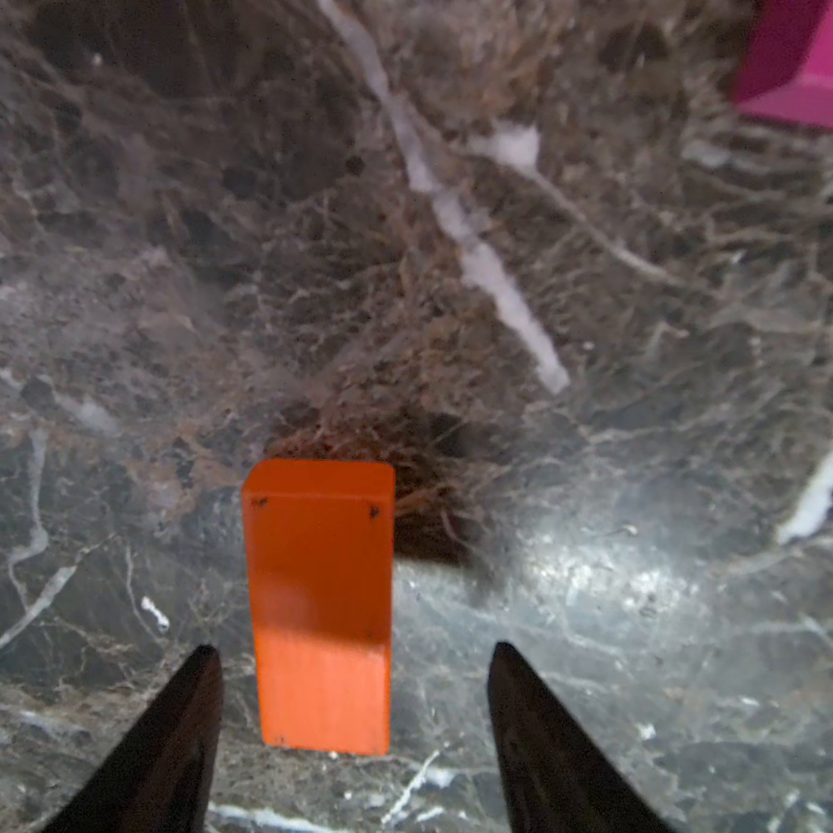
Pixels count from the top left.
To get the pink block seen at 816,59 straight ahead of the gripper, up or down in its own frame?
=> up
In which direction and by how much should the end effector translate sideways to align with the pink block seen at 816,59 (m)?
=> 0.060 to the right
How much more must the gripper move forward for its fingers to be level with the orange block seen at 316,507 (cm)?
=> 0.8
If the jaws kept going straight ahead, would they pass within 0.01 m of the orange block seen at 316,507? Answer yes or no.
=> No
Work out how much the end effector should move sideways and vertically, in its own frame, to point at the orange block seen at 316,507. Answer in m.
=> 0.006 to the left and 0.032 up
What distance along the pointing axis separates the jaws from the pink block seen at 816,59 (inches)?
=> 0.4
